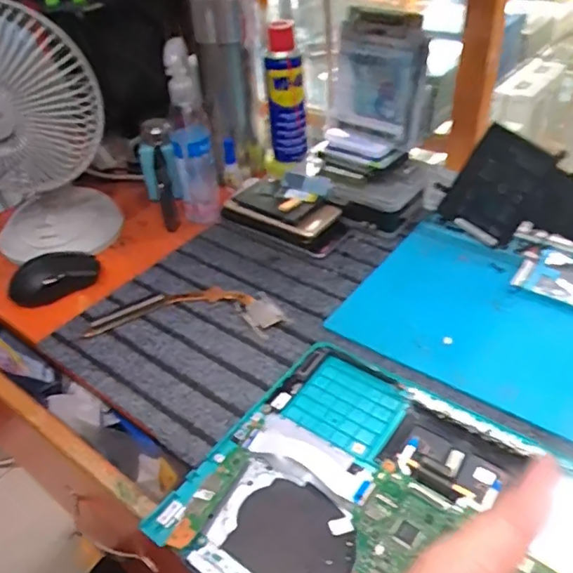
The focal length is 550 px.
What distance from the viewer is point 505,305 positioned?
0.563 m

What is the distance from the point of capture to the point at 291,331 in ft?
1.806

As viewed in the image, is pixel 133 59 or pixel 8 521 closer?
pixel 133 59

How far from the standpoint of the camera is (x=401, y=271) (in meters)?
0.602

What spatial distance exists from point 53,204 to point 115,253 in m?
0.132

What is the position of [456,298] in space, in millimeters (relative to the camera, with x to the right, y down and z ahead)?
(177, 13, 569)

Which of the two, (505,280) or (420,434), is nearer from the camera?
(420,434)

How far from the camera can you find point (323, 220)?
67.3 centimetres

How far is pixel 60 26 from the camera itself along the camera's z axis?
2.070ft

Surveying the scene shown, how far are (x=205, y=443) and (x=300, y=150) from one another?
456 mm

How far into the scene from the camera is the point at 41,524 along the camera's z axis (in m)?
1.377

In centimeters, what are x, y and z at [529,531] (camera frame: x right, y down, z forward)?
(9.6, 9.7, 21.6)

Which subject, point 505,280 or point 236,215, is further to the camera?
point 236,215

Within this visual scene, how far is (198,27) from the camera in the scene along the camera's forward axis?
27.35 inches

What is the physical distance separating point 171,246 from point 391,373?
0.371 meters

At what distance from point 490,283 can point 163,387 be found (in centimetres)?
35.7

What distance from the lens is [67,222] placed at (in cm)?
73.1

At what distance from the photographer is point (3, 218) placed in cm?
83.1

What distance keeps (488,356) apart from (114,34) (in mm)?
617

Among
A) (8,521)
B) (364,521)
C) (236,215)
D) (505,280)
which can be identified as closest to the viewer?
(364,521)

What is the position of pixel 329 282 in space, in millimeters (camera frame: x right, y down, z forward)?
(49, -4, 615)

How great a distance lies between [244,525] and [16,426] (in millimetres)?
1292

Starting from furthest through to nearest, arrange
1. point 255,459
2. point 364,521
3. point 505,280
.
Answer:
point 505,280 → point 255,459 → point 364,521
